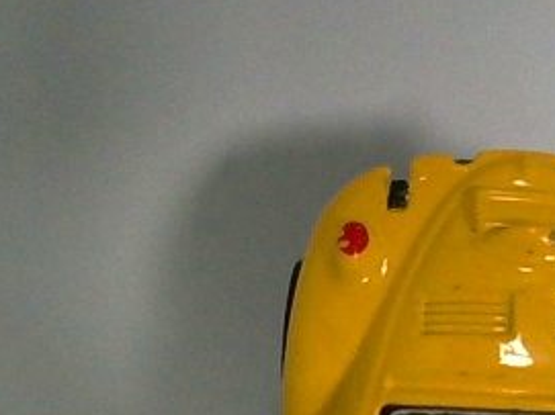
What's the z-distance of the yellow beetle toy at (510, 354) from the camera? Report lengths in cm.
The depth is 7.0 cm.
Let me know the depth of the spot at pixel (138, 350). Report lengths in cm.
Its depth is about 14.4 cm.
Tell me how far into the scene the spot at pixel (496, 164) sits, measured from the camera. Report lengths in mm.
81 mm or so.
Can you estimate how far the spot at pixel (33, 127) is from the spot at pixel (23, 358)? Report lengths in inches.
My estimate is 1.6 in.
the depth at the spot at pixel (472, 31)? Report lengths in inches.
I'd estimate 4.8 in.
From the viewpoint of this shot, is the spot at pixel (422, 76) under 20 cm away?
Yes
